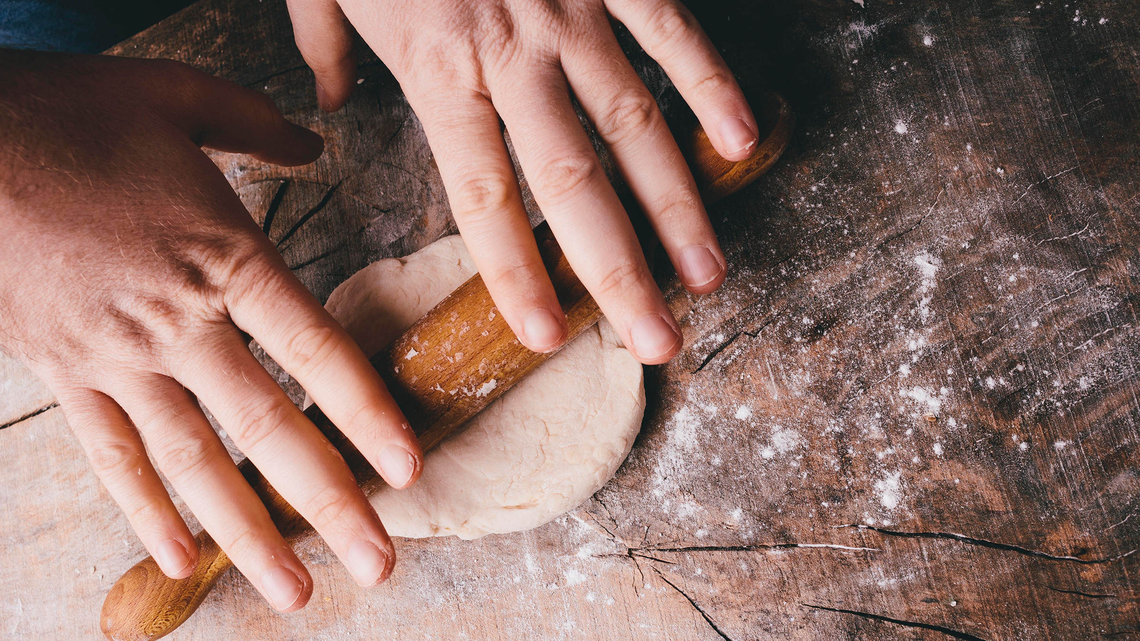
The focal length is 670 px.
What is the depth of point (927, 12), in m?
0.221
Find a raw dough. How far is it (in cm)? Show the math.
Position in the image: (508, 432)
Opposite edges: (358, 273), (588, 496)
Size in the image = sqrt((588 - 358)^2 + (496 - 273)^2) = 320 px
Actual size ≈ 10.5 cm
Distance from the camera = focal length * actual size / size in the image = 670 * 10.5 / 320 = 22.0 cm
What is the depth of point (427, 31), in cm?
19.9
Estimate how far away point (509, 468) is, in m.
0.219
